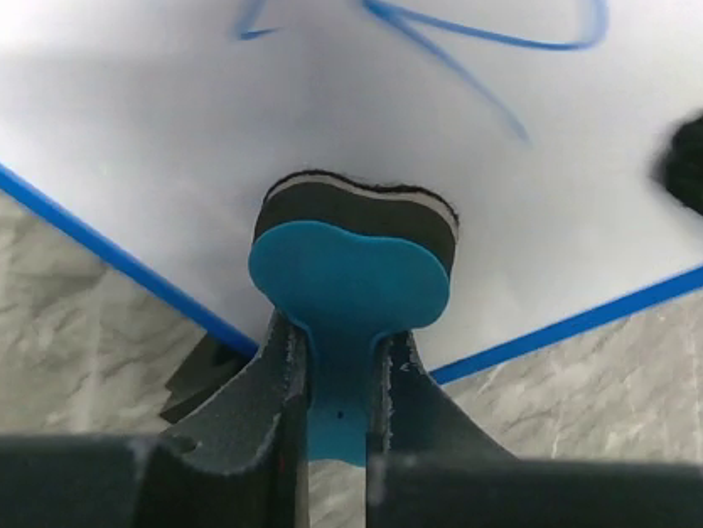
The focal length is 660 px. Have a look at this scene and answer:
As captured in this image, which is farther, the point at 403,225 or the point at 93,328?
the point at 93,328

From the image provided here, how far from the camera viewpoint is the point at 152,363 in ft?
0.597

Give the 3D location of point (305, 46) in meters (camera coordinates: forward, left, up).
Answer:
(0.113, 0.008, 0.037)

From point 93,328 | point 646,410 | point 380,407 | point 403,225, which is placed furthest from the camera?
point 646,410

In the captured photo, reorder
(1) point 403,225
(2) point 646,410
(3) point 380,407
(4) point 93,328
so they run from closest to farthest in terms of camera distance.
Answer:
(3) point 380,407 → (1) point 403,225 → (4) point 93,328 → (2) point 646,410

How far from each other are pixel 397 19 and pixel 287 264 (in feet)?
0.151

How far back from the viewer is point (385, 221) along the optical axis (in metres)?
0.117

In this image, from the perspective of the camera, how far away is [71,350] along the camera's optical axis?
0.563 feet

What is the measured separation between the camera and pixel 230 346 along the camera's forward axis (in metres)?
0.165

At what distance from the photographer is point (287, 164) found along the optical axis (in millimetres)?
128

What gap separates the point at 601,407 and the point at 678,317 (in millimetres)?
55

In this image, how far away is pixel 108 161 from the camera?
13.0cm

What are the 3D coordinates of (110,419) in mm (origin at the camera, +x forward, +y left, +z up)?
(180, 64, -42)

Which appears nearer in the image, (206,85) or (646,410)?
(206,85)

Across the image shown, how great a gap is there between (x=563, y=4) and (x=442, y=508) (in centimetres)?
9.0

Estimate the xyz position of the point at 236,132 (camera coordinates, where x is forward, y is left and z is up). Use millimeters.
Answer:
(125, 21, 25)

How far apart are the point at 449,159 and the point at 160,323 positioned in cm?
9.7

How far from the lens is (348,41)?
111mm

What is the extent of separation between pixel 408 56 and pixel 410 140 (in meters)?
0.016

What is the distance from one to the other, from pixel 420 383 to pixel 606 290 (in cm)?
5.4

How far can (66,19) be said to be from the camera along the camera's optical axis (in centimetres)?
11.2

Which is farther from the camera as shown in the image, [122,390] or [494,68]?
[122,390]

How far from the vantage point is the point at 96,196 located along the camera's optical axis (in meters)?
0.136
